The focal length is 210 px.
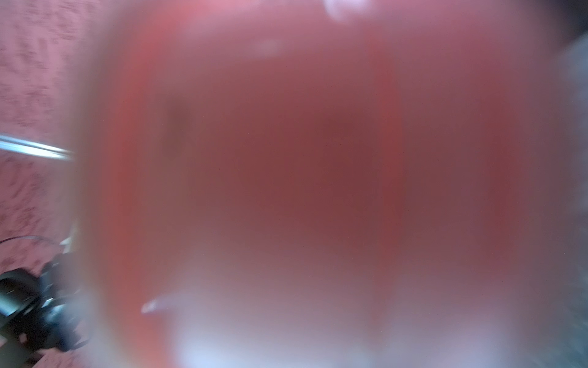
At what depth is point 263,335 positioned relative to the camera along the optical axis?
0.090 meters

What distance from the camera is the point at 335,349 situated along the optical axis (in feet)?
0.284

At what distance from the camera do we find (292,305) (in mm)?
91

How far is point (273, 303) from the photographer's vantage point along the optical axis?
9.1 centimetres

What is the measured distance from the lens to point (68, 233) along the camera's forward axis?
0.123m

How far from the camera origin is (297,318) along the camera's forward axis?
0.089 m

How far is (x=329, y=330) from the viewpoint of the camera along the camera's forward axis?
8.7 cm

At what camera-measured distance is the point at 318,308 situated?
9.0 cm

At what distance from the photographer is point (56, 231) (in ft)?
0.411
